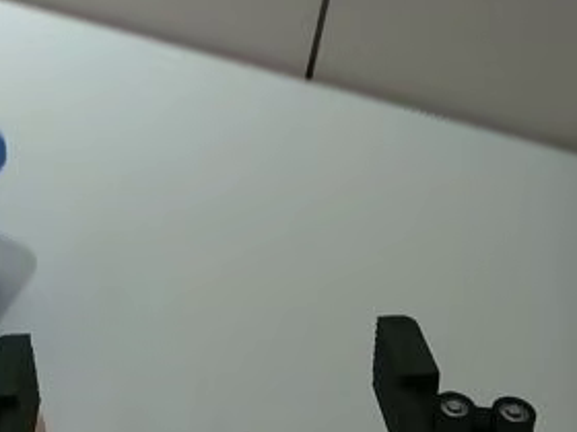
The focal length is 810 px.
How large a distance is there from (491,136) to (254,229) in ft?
0.603

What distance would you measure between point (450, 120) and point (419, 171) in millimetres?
66

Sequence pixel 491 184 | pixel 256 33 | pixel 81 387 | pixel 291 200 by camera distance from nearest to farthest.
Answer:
1. pixel 81 387
2. pixel 291 200
3. pixel 491 184
4. pixel 256 33

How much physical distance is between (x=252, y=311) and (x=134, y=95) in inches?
7.04

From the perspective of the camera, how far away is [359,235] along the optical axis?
43.1 cm

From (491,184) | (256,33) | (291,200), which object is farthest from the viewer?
(256,33)

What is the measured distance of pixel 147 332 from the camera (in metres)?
0.358

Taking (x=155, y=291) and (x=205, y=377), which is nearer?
(x=205, y=377)

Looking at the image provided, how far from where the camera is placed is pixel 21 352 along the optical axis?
0.534 ft

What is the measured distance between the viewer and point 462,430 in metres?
0.155

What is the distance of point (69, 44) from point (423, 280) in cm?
27.6

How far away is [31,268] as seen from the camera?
0.371m

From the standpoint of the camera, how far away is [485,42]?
49.8 cm

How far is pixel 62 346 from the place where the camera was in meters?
0.343

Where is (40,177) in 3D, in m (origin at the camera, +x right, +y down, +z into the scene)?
(-0.132, -0.020, 0.419)

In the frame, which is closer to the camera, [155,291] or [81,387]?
[81,387]

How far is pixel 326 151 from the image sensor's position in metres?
0.480

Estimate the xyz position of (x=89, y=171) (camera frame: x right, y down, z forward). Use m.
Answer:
(-0.107, -0.024, 0.429)

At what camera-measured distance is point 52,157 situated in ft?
1.420

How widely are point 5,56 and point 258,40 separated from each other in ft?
0.544

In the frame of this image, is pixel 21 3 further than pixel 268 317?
Yes

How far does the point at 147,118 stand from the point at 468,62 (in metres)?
0.200

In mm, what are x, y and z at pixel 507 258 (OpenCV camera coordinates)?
(111, 21, 438)
